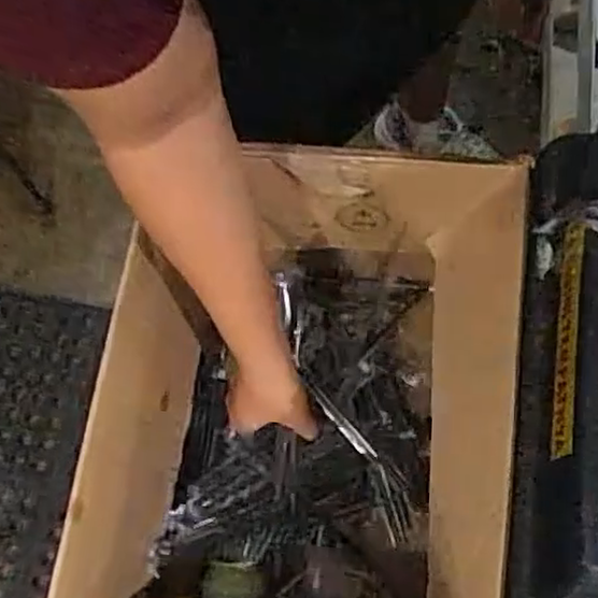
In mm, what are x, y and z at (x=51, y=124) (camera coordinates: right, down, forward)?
(-436, -306, 1421)

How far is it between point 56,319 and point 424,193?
0.901m

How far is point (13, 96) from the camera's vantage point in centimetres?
138.5

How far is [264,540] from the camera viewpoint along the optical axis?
658 mm

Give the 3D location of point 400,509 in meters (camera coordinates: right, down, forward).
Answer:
(0.096, 0.198, 0.692)

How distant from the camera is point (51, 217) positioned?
1.415 meters

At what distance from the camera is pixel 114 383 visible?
1.850ft

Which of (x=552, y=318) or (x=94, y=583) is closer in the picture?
(x=94, y=583)

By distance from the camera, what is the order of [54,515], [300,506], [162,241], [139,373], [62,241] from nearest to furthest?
1. [162,241]
2. [139,373]
3. [300,506]
4. [54,515]
5. [62,241]

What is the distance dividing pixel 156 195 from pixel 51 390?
36.16 inches

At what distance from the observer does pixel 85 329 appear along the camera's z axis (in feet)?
4.444

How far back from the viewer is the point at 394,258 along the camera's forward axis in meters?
0.750

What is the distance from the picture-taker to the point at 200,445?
71.9 centimetres

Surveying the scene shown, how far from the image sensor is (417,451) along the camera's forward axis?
716 millimetres

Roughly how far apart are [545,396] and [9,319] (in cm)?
103.4

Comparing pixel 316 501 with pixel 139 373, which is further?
pixel 316 501

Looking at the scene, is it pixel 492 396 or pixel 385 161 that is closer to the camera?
pixel 492 396

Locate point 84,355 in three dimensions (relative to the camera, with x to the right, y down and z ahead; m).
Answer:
(-0.370, 0.100, 1.344)

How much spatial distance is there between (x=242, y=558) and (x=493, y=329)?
311mm

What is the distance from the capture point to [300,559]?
2.187 ft

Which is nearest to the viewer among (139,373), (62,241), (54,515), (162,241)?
(162,241)

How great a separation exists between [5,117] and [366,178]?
37.58 inches

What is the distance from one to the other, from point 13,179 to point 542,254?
3.436ft
